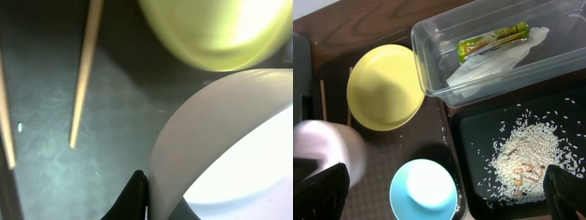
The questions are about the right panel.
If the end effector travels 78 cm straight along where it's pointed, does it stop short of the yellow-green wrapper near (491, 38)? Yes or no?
No.
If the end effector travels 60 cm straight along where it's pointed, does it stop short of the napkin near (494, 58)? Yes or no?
No.
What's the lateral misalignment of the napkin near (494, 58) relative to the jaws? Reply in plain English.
I need to move sideways to line up with the napkin near (494, 58), and the move is 0.090 m right.
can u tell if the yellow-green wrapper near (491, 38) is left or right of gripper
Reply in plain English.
Relative to the end effector, the yellow-green wrapper near (491, 38) falls on the right.
